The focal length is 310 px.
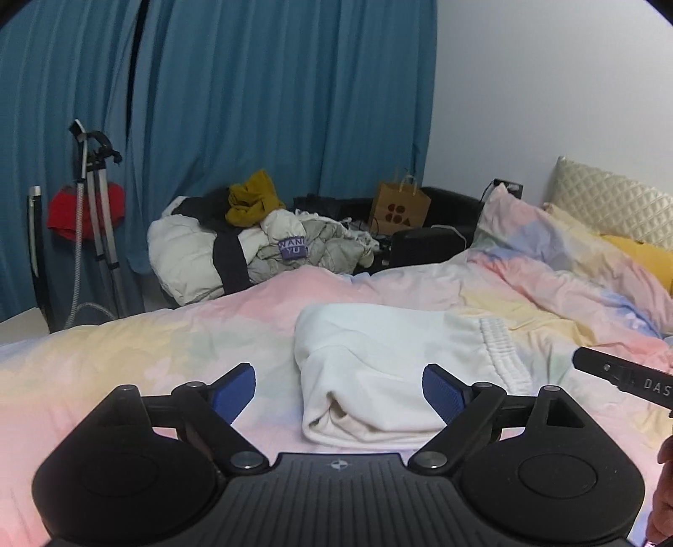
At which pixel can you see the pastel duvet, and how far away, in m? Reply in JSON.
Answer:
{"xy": [126, 361], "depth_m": 0.447}

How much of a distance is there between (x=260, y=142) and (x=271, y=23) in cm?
67.8

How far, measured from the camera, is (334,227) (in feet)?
4.17

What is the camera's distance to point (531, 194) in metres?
1.30

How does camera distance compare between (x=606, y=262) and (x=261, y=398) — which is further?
(x=606, y=262)

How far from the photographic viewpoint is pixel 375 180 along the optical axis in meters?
1.79

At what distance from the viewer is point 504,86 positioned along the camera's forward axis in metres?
1.22

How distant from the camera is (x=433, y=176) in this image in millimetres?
1848

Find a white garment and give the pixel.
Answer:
(390, 357)

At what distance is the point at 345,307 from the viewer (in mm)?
569

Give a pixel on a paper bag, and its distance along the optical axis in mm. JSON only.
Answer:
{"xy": [400, 208], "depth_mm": 1646}

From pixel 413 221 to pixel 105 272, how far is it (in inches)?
63.69

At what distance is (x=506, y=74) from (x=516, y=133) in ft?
1.13

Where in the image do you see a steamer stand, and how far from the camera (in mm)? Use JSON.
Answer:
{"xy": [96, 219], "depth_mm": 1080}

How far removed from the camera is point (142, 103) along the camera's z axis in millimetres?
1064

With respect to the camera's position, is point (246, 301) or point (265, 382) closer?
point (265, 382)

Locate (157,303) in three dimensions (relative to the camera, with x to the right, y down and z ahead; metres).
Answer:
(-0.937, 0.068, 1.411)

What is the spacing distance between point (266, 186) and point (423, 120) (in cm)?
112.7

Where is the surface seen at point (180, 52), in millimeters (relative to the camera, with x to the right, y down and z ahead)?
(-764, -1129, 1025)

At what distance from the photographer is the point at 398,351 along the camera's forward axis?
511 millimetres

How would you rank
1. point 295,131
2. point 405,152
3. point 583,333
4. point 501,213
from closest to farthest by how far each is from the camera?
1. point 583,333
2. point 501,213
3. point 295,131
4. point 405,152
